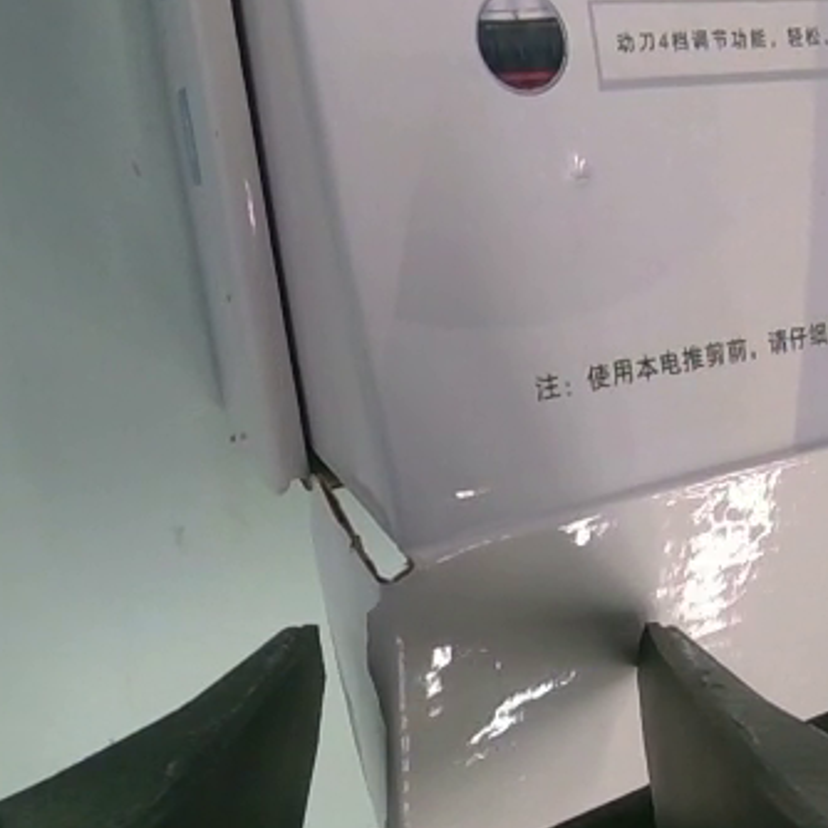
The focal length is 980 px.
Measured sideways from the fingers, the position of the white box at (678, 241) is 30 mm right.
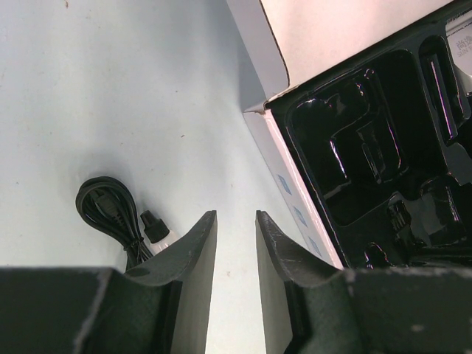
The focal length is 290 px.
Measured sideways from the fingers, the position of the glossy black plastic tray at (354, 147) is 88 mm right.
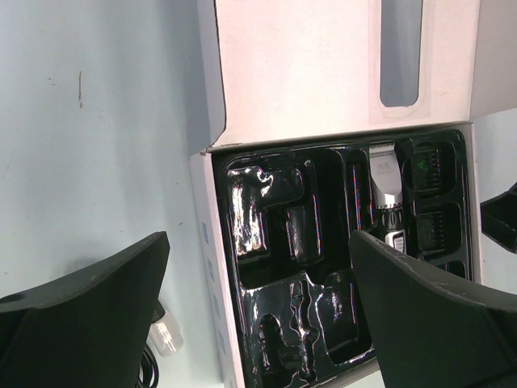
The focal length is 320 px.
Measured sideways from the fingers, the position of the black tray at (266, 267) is 7 mm right.
